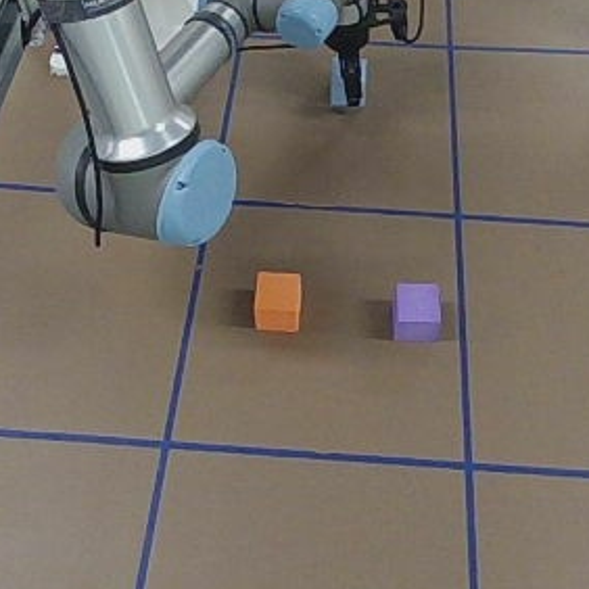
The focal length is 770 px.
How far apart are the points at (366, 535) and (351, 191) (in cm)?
53.7
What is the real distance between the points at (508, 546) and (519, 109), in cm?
74.3
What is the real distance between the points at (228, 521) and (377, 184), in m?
0.57
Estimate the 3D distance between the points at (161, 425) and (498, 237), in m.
0.58
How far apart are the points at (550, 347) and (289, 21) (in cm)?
58.6
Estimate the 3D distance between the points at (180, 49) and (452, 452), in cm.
64.2
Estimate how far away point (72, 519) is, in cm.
96.3
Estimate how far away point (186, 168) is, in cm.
77.9
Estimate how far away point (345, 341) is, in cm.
110.4
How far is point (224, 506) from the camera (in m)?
0.97
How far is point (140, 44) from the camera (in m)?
0.73
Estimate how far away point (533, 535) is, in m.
0.95
